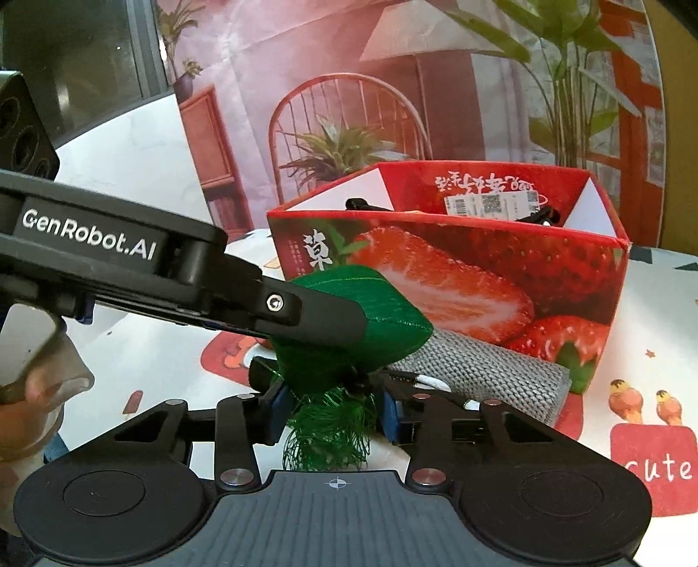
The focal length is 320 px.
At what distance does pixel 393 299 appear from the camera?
126mm

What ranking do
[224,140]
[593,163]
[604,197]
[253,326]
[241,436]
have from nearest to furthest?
[241,436] → [253,326] → [604,197] → [593,163] → [224,140]

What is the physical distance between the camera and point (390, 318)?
0.120m

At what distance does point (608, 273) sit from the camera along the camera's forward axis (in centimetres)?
14.3

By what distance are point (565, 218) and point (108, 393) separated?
599 mm

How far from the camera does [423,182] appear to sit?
418 mm

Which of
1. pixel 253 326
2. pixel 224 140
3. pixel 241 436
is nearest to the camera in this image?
pixel 241 436

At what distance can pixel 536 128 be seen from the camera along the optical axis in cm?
44.7

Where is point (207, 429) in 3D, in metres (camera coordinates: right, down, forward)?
(-0.037, 0.037, 0.086)

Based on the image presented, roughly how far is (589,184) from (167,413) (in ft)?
1.348

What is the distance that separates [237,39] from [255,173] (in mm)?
396

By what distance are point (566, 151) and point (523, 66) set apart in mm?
176

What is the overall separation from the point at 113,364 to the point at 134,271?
16.41 inches

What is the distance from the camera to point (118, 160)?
36.55 inches

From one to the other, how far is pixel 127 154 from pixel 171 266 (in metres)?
1.255

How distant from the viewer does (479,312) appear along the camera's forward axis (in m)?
0.220

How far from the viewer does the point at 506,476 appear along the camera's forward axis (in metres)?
0.052

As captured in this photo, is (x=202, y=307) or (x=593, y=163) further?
(x=593, y=163)

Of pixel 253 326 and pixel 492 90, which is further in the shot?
pixel 492 90

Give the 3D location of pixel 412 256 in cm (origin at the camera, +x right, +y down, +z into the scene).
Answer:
(5.7, -3.5, 23.1)

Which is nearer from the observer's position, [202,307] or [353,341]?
[202,307]

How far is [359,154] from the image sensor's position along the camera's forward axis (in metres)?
0.665

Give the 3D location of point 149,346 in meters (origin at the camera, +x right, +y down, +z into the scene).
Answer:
(-0.252, 0.058, 0.393)
